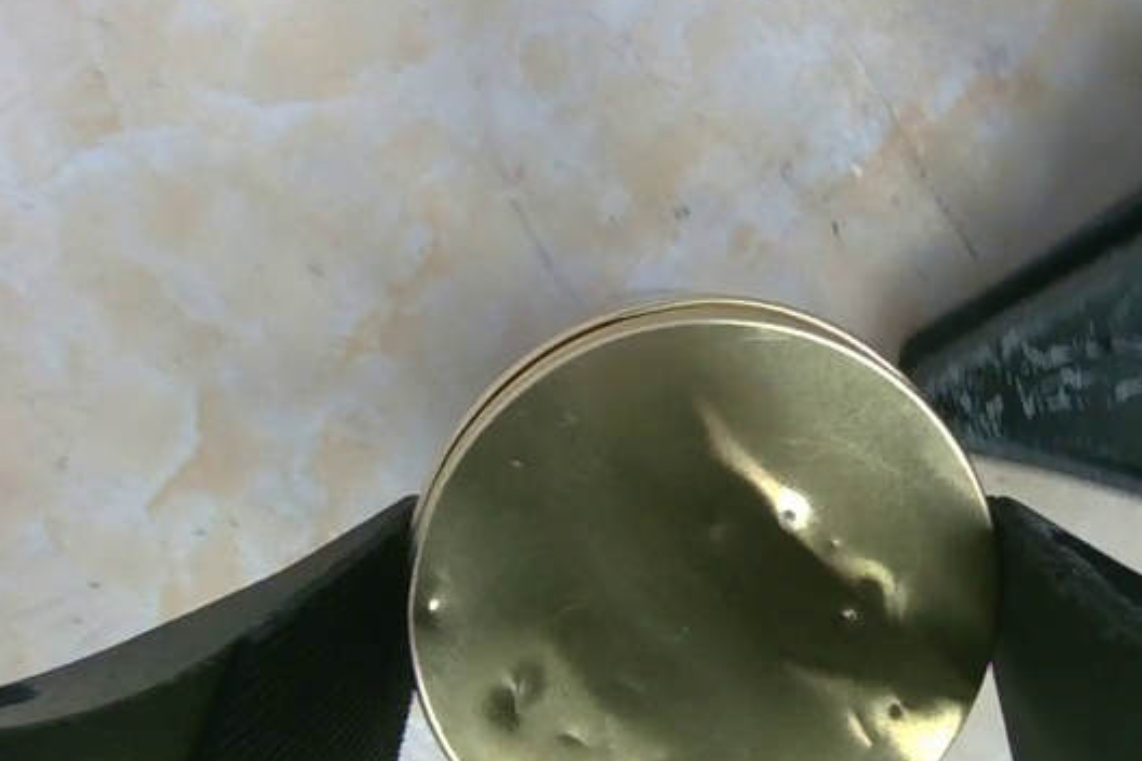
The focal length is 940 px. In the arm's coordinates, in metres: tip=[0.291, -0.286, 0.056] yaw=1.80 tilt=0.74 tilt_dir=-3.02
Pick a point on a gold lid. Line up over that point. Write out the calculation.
Gold lid: at (708, 563)
Spot straight below the gripper: (707, 523)
Gap right in the picture ≈ -0.002 m
Gap up in the picture ≈ 0.000 m
Picture right, in the arm's axes = (cos(yaw), sin(yaw)) = (cos(1.80), sin(1.80)) = (-0.227, 0.974)
Picture up, in the arm's axes = (-sin(yaw), cos(yaw)) = (-0.974, -0.227)
Move = gap right × picture right + gap up × picture up = -0.002 × (-0.227, 0.974) + 0.000 × (-0.974, -0.227) = (0.000, -0.002) m
Target = tip + move = (0.291, -0.286) + (0.000, -0.002) = (0.291, -0.288) m
Distance to move = √(0.000² + (-0.002)²) = 0.002 m
Lined up before the move (within 0.02 m)? 0.002 < 0.02, so yes
